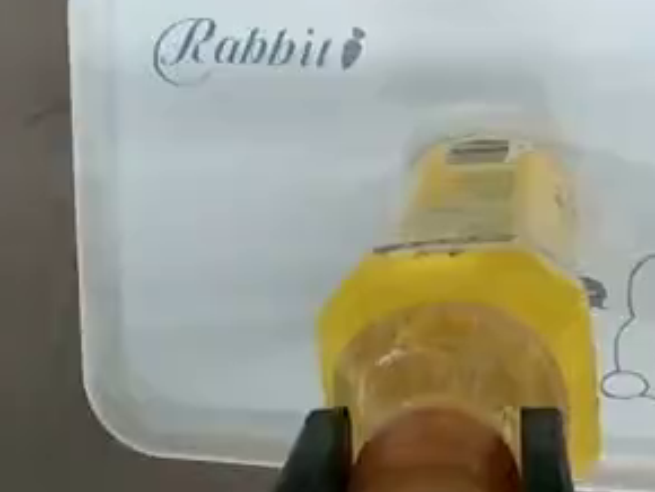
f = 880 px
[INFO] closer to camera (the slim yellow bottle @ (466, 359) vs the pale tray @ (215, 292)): The slim yellow bottle.
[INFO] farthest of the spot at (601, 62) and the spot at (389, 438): The spot at (601, 62).
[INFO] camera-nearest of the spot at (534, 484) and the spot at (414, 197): The spot at (534, 484).
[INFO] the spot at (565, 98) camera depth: 12.8 in.
